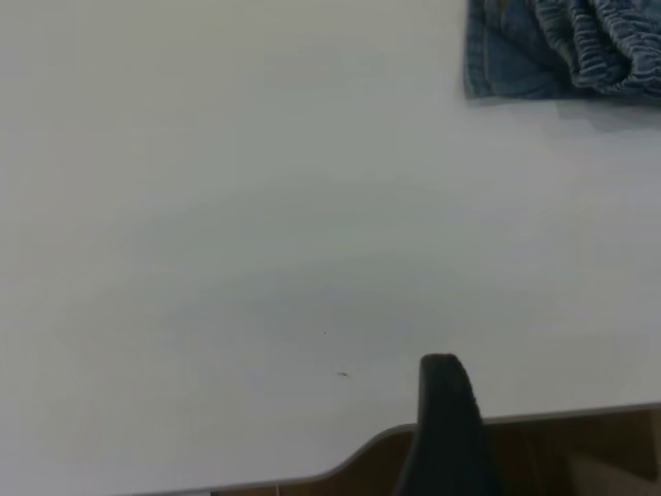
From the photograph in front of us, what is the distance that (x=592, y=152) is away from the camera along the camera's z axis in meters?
0.474

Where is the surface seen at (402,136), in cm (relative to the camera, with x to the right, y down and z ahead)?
(5.0, -9.1, 48.7)

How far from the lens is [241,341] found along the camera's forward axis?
0.401 metres

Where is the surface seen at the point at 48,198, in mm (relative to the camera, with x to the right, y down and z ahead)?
(-208, -40, 460)

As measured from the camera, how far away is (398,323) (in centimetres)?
40.5

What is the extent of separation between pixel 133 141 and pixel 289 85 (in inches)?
5.16

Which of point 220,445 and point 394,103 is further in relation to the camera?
point 394,103

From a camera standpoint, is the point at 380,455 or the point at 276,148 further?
the point at 276,148

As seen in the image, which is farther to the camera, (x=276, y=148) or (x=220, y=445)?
(x=276, y=148)

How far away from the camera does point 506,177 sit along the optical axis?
464 mm

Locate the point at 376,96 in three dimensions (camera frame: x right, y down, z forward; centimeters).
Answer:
(3.1, -12.7, 50.8)

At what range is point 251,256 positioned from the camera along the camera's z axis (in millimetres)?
433

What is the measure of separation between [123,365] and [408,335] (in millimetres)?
178

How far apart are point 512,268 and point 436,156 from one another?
10.6 centimetres

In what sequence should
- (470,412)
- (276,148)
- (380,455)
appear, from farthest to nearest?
1. (276,148)
2. (380,455)
3. (470,412)

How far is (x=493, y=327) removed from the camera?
0.403 metres

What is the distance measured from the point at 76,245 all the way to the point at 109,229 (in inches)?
0.94

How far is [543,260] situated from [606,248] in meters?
0.045

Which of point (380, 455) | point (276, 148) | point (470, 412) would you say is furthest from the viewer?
point (276, 148)

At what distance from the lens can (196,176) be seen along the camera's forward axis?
0.470m

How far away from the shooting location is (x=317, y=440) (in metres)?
0.367

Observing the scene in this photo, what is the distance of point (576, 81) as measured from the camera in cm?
48.4

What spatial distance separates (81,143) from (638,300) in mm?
413
